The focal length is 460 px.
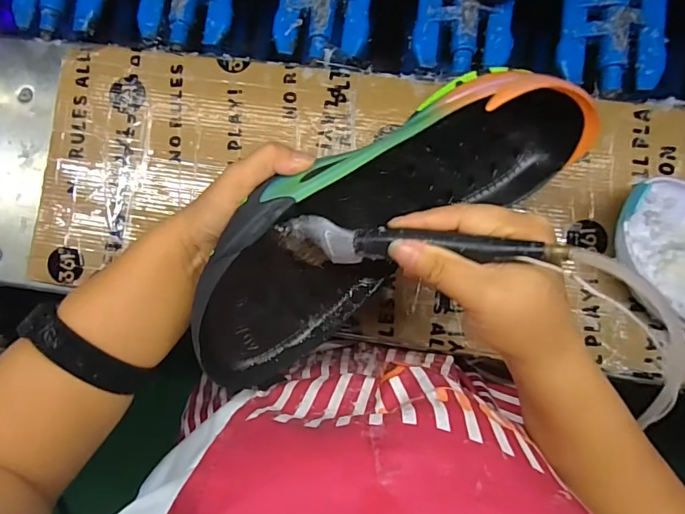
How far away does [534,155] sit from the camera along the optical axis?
0.332 meters

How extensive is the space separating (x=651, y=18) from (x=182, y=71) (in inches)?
17.67

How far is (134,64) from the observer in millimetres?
420

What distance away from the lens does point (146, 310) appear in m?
0.282

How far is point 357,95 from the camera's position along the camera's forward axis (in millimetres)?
417

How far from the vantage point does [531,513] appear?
0.201 meters

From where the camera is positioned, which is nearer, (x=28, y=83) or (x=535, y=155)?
(x=535, y=155)

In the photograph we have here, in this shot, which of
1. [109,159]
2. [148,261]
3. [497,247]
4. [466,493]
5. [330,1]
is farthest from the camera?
[330,1]

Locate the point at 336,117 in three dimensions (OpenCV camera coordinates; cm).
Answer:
(-0.6, -12.5, 41.6)

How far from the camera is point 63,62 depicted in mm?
417

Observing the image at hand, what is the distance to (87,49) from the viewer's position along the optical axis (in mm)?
423

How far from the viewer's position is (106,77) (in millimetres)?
418

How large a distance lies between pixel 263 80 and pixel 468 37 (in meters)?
0.203

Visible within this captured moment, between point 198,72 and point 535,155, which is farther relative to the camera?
point 198,72

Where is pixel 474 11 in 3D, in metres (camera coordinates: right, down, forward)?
(0.126, -0.237, 0.459)

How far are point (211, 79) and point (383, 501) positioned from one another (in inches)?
14.75

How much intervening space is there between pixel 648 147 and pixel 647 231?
0.288ft

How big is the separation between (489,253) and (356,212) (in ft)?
0.302

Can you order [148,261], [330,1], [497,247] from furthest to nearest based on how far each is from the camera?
[330,1] → [148,261] → [497,247]

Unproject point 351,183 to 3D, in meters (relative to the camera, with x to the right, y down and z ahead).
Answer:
(0.005, -0.046, 0.292)

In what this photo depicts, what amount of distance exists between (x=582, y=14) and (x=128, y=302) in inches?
19.37

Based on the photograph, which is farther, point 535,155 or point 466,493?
point 535,155

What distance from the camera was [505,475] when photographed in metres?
0.216
